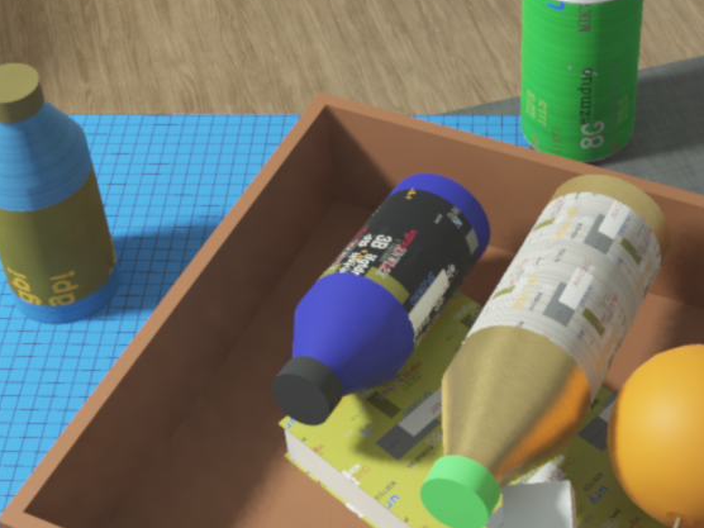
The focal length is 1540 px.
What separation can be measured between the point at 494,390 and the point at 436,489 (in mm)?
48

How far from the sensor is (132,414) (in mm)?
724

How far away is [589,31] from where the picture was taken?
81.6 cm

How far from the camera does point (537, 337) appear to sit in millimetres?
650

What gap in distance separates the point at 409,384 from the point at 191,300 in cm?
11.3

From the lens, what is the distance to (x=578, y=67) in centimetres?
83.5

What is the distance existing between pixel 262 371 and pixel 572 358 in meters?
0.201

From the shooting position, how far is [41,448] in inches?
30.50

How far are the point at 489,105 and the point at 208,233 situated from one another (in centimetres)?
19.2

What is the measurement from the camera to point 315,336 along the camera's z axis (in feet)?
2.302

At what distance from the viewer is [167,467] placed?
0.758 m

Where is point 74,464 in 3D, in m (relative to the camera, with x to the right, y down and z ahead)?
(-0.123, 0.088, 0.686)

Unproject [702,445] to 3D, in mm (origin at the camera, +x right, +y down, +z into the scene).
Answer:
(141, 73, 623)

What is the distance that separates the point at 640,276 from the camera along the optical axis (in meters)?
0.703

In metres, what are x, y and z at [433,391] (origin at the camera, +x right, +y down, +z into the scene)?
(0.039, 0.062, 0.745)

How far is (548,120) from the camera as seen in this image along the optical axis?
87.1cm
